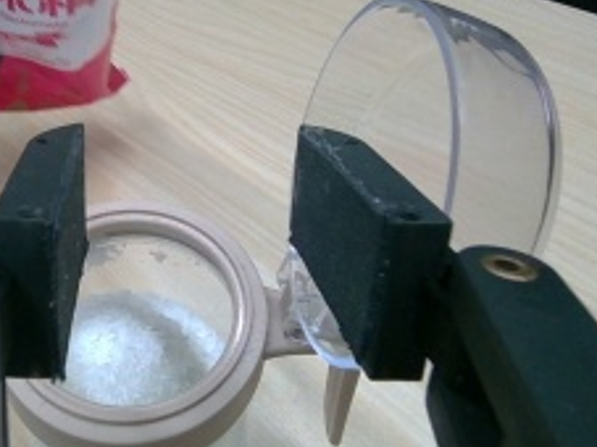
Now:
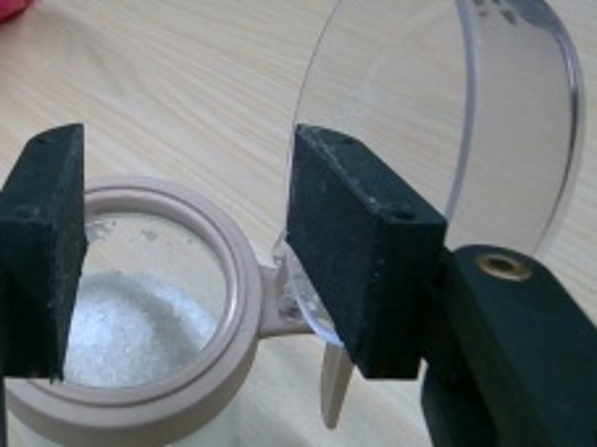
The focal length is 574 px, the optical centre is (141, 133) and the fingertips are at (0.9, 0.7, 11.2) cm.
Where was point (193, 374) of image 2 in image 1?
[203, 392]
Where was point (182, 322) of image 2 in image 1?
[190, 340]
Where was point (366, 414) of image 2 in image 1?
[369, 430]
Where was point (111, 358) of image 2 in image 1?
[122, 377]
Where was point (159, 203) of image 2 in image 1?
[167, 227]
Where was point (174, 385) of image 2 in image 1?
[185, 403]
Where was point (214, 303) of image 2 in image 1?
[221, 322]
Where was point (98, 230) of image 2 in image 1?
[109, 251]
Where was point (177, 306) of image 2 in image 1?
[185, 325]
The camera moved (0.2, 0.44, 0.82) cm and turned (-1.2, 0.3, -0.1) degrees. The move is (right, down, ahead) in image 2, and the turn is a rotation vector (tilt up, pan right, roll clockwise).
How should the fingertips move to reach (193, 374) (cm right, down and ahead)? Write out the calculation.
In image 1: (203, 392)
Lens distortion: small
With the camera's turn undone = (203, 392) rotated by (1.2, -0.3, 0.1) degrees = (199, 378)
Parallax in x = 199 - 193 = 6 px, too small to triangulate
Estimated depth ≈ 13.5 cm
Right of the camera = (x - centre x) * depth / focal length = (193 - 141) * 13.5 / 574 = 1.2 cm
Down from the camera = (y - centre y) * depth / focal length = (374 - 133) * 13.5 / 574 = 5.7 cm
From the fingertips = (right, down, depth) - fingertips = (1.2, 5.7, 13.5) - (0.9, 0.7, 11.2) = (0.3, 5.0, 2.3) cm
Is that point where the fingertips would close? no
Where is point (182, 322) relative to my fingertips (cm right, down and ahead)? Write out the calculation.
In image 1: (190, 340)
Lens distortion: small
With the camera's turn undone = (190, 340) rotated by (1.2, -0.3, 0.1) degrees = (186, 327)
Parallax in y = 327 - 322 = 5 px, too small to triangulate
Estimated depth ≈ 15.6 cm
Right of the camera = (x - centre x) * depth / focal length = (182 - 141) * 15.6 / 574 = 1.1 cm
Down from the camera = (y - centre y) * depth / focal length = (322 - 133) * 15.6 / 574 = 5.1 cm
From the fingertips = (right, down, depth) - fingertips = (1.1, 5.1, 15.6) - (0.9, 0.7, 11.2) = (0.2, 4.4, 4.4) cm
Is that point where the fingertips would close? no
